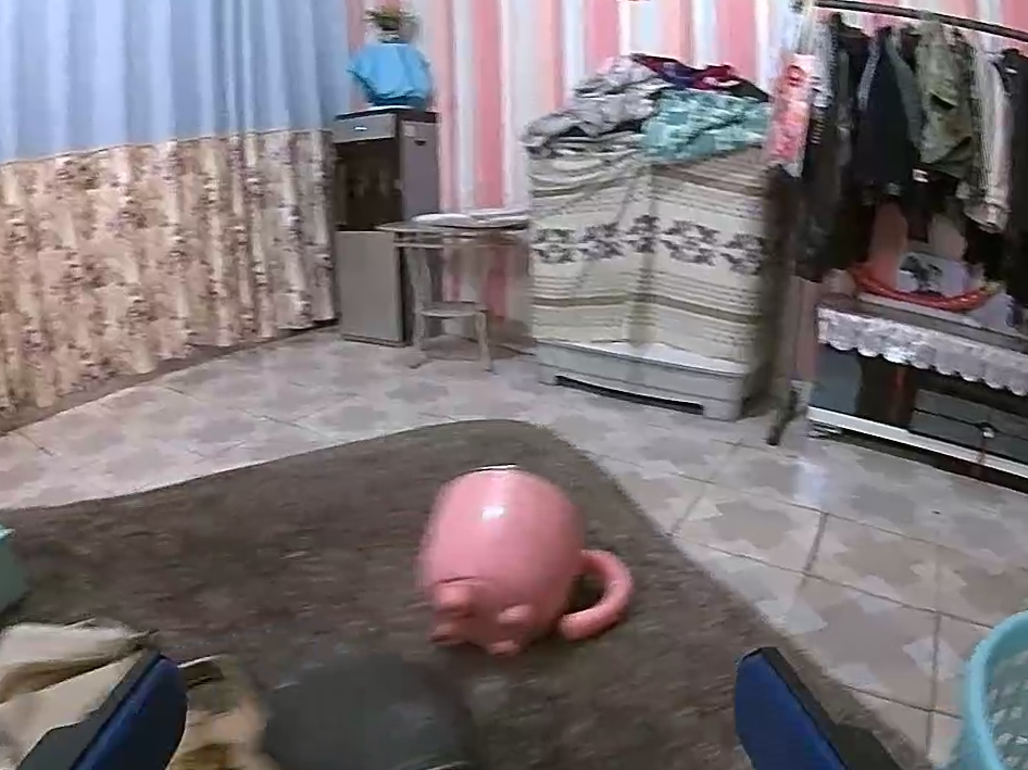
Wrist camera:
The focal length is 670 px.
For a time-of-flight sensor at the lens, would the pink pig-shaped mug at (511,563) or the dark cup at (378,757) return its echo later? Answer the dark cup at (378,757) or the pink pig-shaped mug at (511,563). the pink pig-shaped mug
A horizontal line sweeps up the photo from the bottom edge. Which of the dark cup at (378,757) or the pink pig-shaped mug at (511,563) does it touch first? the dark cup
